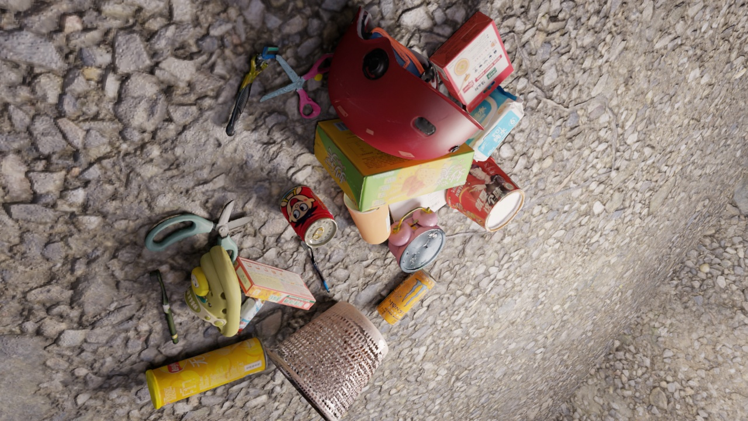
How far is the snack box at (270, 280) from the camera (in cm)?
96.2
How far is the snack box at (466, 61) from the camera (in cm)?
91.8
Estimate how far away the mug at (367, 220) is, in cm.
99.5
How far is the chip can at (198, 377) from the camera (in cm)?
101.7
